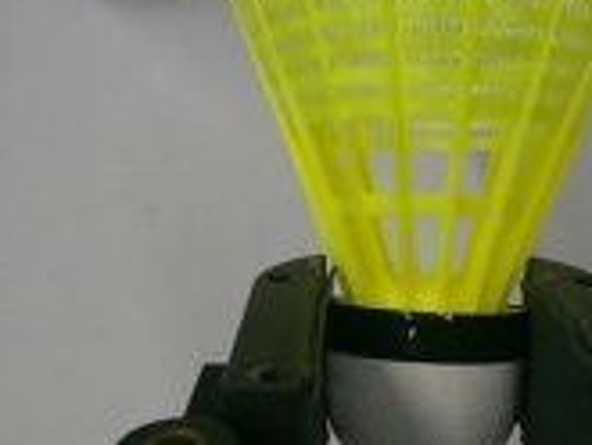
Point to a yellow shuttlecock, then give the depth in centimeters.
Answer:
(446,84), 7.6 centimeters

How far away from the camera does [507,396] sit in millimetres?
88

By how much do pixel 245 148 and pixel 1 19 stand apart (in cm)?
8.8

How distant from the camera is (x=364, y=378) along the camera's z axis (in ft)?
0.277

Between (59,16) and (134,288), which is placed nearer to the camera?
(134,288)

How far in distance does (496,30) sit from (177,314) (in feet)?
0.475

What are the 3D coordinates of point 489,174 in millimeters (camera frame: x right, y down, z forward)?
(20, -5, 79)

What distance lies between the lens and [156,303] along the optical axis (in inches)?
8.07

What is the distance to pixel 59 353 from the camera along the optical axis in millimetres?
204

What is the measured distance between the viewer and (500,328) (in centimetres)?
8.5

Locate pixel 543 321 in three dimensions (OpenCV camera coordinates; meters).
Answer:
(0.028, 0.011, 0.086)

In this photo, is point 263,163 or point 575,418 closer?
point 575,418

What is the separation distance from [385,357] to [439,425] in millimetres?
11

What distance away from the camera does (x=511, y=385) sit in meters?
0.088

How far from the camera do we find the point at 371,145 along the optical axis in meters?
0.080

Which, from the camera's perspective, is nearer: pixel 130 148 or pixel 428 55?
pixel 428 55

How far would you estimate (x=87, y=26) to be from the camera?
0.777ft
